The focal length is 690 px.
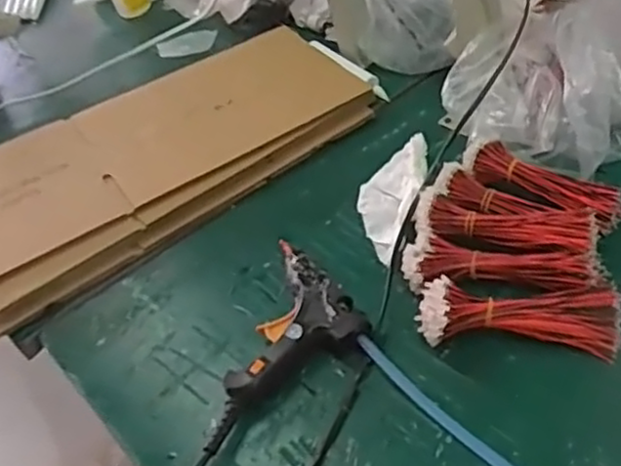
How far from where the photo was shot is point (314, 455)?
1.547ft

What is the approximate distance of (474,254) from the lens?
523mm

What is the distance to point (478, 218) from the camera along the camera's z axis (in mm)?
537

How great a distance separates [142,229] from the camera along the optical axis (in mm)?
661

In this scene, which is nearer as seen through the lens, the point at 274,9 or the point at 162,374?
the point at 162,374

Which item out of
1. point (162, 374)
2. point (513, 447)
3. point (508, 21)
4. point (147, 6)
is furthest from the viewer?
point (147, 6)

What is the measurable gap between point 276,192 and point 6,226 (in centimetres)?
24.1

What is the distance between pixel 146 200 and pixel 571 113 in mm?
395

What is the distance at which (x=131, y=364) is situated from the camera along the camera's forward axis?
1.868ft

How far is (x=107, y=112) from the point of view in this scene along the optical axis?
0.774m

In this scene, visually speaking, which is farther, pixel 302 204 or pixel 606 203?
pixel 302 204

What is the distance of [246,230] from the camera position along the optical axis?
2.105 ft

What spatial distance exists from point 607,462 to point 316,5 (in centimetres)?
68.2

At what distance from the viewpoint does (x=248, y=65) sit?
76.2 cm

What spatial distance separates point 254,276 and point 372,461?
8.08 inches

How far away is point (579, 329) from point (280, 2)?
59.3 cm

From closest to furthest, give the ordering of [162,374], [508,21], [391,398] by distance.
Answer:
[391,398] < [162,374] < [508,21]

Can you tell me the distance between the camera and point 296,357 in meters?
0.516

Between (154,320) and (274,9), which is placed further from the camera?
(274,9)

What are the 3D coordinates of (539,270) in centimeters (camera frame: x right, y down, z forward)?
(17.5, 2.9, 50.5)

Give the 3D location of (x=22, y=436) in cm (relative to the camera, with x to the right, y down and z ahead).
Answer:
(-27.4, 19.8, 76.5)

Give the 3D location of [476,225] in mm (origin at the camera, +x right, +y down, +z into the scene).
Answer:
(133, -6, 537)

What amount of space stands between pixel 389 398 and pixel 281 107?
356 mm
